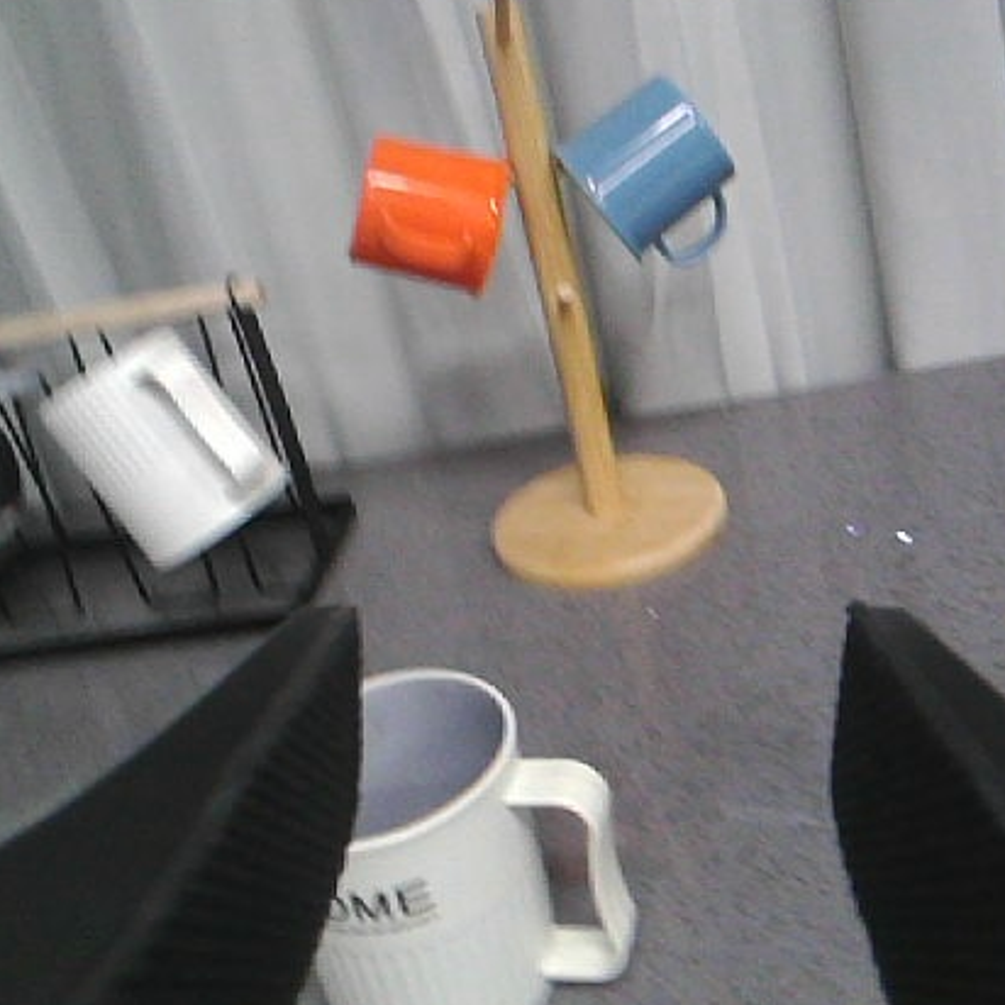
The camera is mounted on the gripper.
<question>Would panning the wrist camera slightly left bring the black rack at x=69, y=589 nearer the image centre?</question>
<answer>yes</answer>
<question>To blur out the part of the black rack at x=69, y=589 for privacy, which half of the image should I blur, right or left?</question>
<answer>left</answer>
